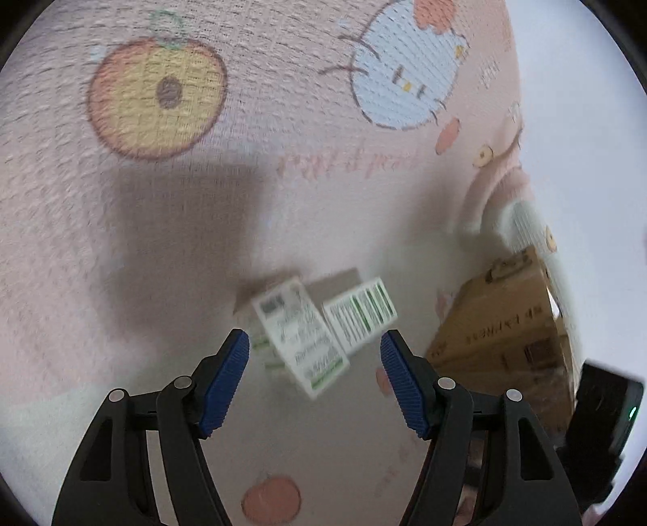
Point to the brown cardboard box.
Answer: (x=506, y=328)
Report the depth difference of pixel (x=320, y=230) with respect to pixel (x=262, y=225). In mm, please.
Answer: 50 mm
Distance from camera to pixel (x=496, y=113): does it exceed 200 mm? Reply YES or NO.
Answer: YES
